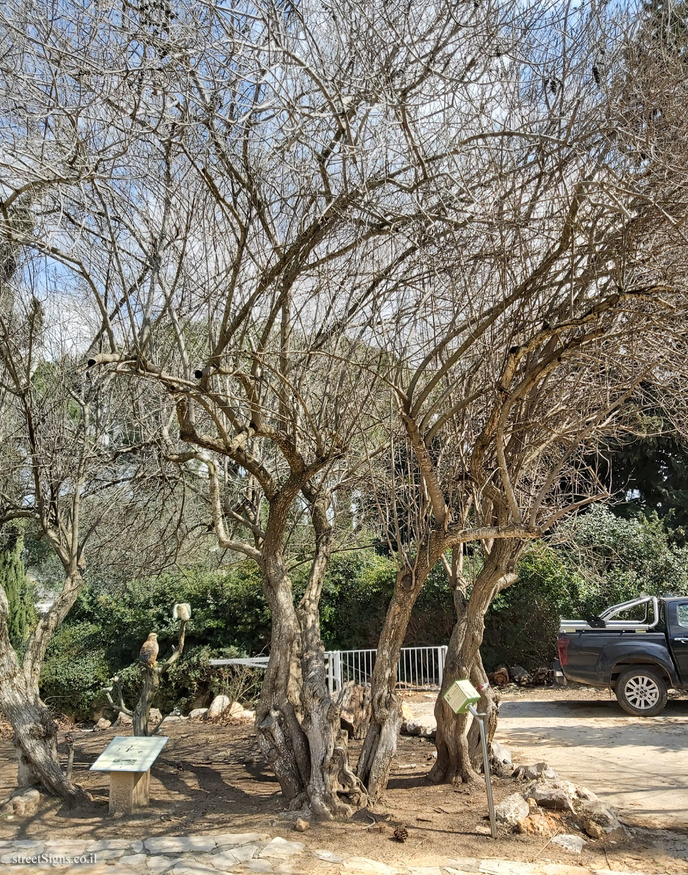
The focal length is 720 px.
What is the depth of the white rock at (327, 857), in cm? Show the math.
Opposite edges: (314, 852), (342, 860)
Real size ≈ 19.5 cm
Size in pixels = √((342 − 314)² + (860 − 852)²) = 29 px
Depth = focal length × real size ÷ size in pixels = 720 × 19.5 ÷ 29 = 484.1 cm
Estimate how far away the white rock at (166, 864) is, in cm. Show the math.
Opposite edges: (146, 860), (181, 859)
Real size ≈ 22.8 cm
Size in pixels = √((181 − 146)² + (860 − 859)²) = 35 px
Depth = focal length × real size ÷ size in pixels = 720 × 22.8 ÷ 35 = 469.0 cm
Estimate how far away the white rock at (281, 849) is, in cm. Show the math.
Opposite edges: (263, 848), (303, 850)
Real size ≈ 27.5 cm
Size in pixels = √((303 − 263)² + (850 − 848)²) = 40 px
Depth = focal length × real size ÷ size in pixels = 720 × 27.5 ÷ 40 = 495.0 cm
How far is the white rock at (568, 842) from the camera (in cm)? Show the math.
Opposite edges: (552, 837), (580, 852)
Real size ≈ 22.5 cm
Size in pixels = √((580 − 552)² + (852 − 837)²) = 32 px
Depth = focal length × real size ÷ size in pixels = 720 × 22.5 ÷ 32 = 506.2 cm
